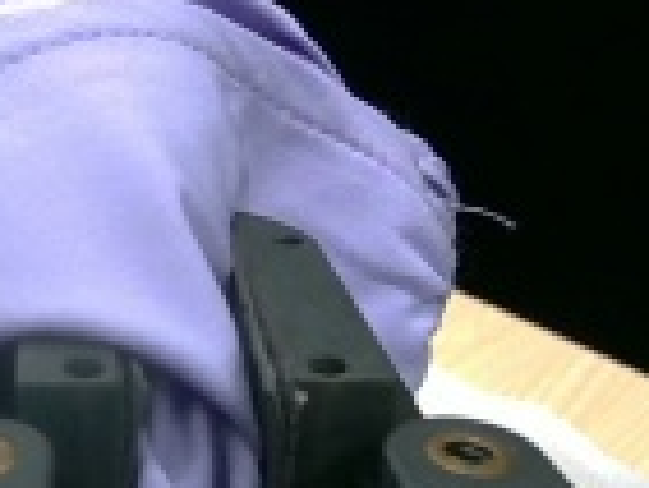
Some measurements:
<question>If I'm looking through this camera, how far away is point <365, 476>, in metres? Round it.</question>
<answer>0.08 metres</answer>
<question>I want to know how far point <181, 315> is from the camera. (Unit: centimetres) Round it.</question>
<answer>9 centimetres</answer>
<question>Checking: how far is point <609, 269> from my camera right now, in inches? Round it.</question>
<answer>62 inches</answer>
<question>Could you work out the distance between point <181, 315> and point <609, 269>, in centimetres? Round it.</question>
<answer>155 centimetres</answer>
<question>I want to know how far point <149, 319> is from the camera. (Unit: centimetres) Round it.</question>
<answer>9 centimetres</answer>
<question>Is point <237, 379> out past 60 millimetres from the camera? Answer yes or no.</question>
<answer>Yes</answer>
